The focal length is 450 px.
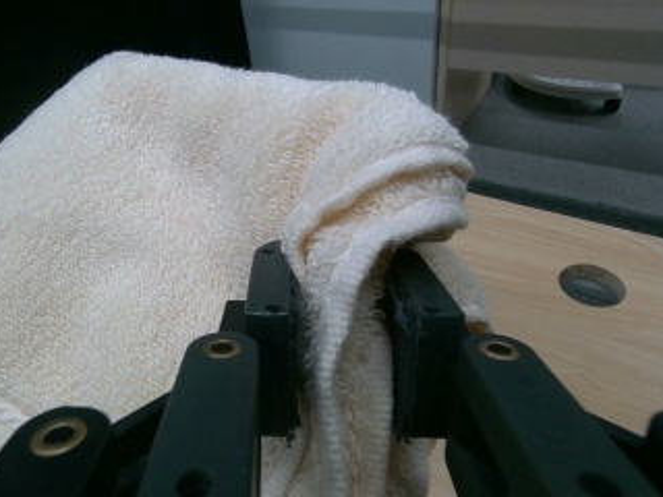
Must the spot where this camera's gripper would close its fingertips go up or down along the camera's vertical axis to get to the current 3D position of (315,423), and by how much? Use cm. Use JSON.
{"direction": "down", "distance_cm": 2.4}

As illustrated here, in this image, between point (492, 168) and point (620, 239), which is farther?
point (492, 168)

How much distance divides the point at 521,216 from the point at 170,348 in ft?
1.454

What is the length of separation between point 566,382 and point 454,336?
1.032ft

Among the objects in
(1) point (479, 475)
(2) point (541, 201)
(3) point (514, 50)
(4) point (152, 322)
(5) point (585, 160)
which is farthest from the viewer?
(5) point (585, 160)

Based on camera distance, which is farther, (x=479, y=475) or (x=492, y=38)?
(x=492, y=38)

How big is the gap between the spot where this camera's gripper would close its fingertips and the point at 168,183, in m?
0.048

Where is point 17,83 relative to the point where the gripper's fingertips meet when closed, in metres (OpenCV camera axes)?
(-0.718, -0.385, 0.855)

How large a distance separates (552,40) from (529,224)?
1.009m

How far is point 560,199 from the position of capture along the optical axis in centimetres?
138.5

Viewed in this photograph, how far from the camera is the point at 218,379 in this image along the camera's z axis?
0.060m

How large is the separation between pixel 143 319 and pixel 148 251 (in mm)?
18

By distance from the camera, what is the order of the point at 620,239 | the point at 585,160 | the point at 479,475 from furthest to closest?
the point at 585,160
the point at 620,239
the point at 479,475

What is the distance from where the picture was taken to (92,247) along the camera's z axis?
0.348ft

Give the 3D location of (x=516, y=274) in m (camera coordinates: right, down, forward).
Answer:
(0.164, 0.023, 0.417)

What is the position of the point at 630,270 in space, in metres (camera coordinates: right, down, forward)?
(0.256, 0.019, 0.408)

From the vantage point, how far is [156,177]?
11.6cm

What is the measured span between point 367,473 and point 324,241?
0.041m

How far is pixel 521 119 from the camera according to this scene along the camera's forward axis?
1.733 meters

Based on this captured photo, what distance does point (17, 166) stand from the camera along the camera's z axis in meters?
0.122

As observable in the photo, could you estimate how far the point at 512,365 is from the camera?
6.6cm

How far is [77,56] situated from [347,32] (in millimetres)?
797

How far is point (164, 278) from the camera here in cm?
10.3

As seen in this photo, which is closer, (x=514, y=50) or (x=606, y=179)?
(x=514, y=50)

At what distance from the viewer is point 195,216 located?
0.109 metres

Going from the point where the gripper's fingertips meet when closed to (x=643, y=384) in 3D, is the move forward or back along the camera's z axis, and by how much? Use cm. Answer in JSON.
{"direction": "forward", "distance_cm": 21.9}

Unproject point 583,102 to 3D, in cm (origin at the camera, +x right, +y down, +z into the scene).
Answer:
(94.3, -55.1, 177.2)
